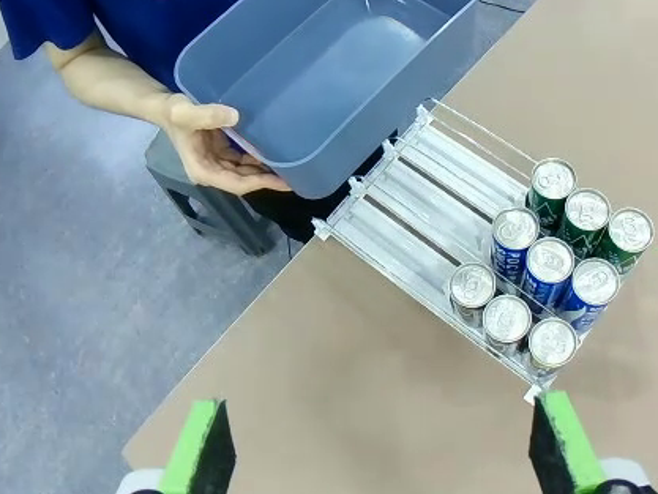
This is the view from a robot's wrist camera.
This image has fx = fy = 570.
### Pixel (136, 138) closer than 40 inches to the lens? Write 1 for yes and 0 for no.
0

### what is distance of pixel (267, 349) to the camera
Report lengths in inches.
The distance from the camera to pixel (267, 349) is 30.2 inches.

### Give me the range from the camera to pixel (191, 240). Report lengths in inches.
Seen from the camera, pixel (191, 240) lies at a depth of 75.8 inches.

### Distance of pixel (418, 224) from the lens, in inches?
Pixel (418, 224) has a depth from the camera of 30.2 inches.

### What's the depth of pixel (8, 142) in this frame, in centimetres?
In this image, the depth of pixel (8, 142) is roughly 238.7 centimetres.

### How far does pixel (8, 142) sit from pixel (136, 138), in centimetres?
The real-world distance between pixel (136, 138) and pixel (8, 142) is approximately 79.2 centimetres.

